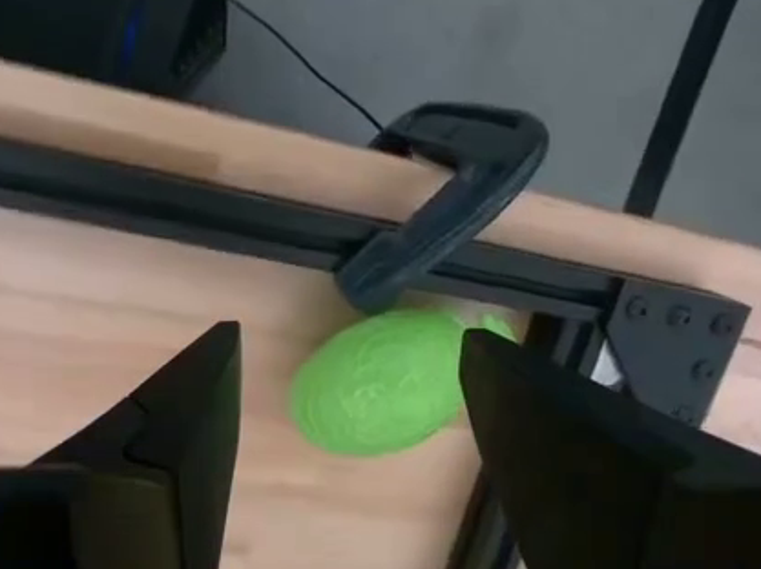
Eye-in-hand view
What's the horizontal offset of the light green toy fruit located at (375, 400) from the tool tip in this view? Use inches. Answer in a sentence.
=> In the left-right direction, the light green toy fruit located at (375, 400) is displaced from the claw by 0.7 in right.
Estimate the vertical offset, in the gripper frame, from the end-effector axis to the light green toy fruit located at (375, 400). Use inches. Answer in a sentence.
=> The gripper's vertical error to the light green toy fruit located at (375, 400), expressed in its own frame, is 2.4 in down.
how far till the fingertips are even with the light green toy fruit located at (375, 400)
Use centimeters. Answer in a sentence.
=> Measured along the approach axis, the fingertips are short of the light green toy fruit located at (375, 400) by 7.5 cm.
